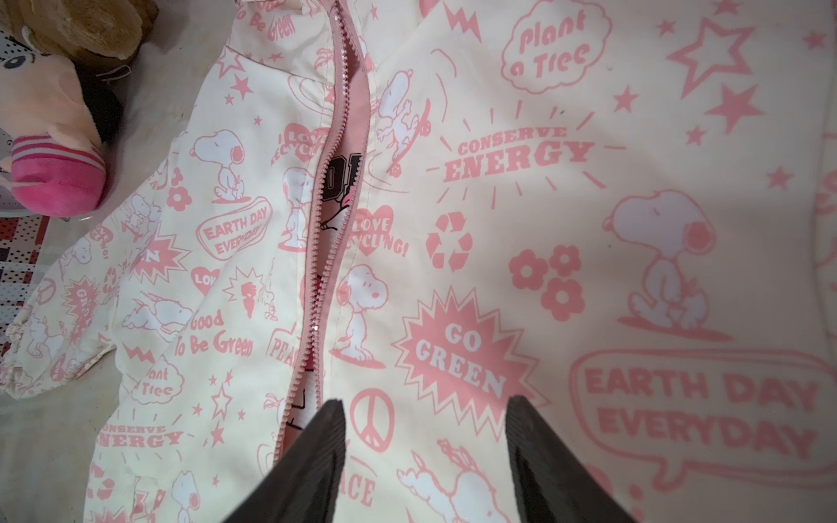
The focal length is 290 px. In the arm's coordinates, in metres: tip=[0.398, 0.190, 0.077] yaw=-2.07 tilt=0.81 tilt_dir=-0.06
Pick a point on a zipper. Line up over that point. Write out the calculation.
Zipper: at (315, 291)
Where the gripper would land: (466, 397)
Gap right in the picture ~ -0.098 m
Gap up in the picture ~ 0.052 m
Picture right, in the arm's axes = (cos(yaw), sin(yaw)) = (cos(-2.07), sin(-2.07)) = (-0.479, -0.878)
Picture up, in the arm's axes = (-sin(yaw), cos(yaw)) = (0.878, -0.479)
Move = gap right * picture right + gap up * picture up = -0.098 * (-0.479, -0.878) + 0.052 * (0.878, -0.479) = (0.093, 0.061) m
New position = tip + move = (0.398, 0.190) + (0.093, 0.061) = (0.491, 0.251) m
Distance to move = sqrt(0.093**2 + 0.061**2) = 0.111 m
Lined up before moving (within 0.02 m)? 0.111 >= 0.02, so no
